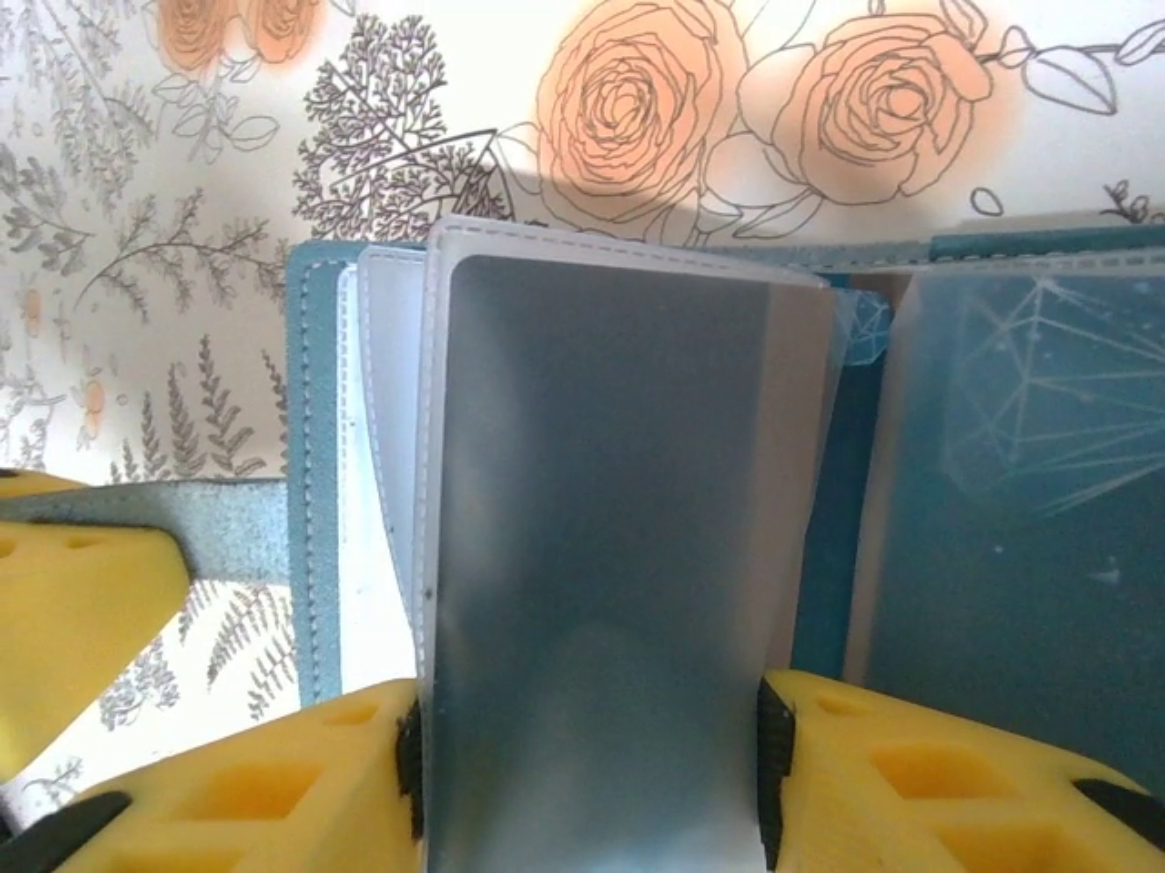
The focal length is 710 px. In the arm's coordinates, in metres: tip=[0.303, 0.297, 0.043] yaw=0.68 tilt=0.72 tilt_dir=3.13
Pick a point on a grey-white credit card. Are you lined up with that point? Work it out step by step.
Grey-white credit card: at (603, 548)
Spot straight below the gripper: (596, 706)
Error right in the picture ≈ 0.008 m
Error up in the picture ≈ 0.023 m
Picture right, in the arm's axes = (cos(yaw), sin(yaw)) = (cos(0.68), sin(0.68)) = (0.778, 0.629)
Picture up, in the arm's axes = (-sin(yaw), cos(yaw)) = (-0.629, 0.778)
Move = error right × picture right + error up × picture up = 0.008 × (0.778, 0.629) + 0.023 × (-0.629, 0.778) = (-0.008, 0.023) m
New position = tip + move = (0.303, 0.297) + (-0.008, 0.023) = (0.295, 0.320) m
Length of the move = √((-0.008)² + 0.023²) = 0.024 m
Lined up (within 0.02 m)? 0.024 ≥ 0.02, so no
